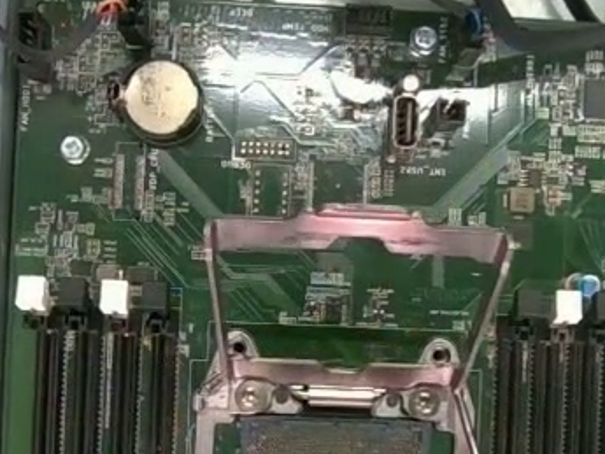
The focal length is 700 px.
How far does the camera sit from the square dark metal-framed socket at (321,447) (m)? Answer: Somewhere near 0.182 m.
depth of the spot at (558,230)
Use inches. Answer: It's about 7.6 in away.
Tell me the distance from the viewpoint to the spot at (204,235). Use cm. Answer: Its depth is about 19.4 cm.
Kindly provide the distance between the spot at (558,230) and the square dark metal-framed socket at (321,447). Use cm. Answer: Best guess: 9.0 cm.
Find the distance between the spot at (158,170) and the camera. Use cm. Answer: 19.7 cm.
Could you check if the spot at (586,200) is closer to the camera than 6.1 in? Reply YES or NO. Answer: NO
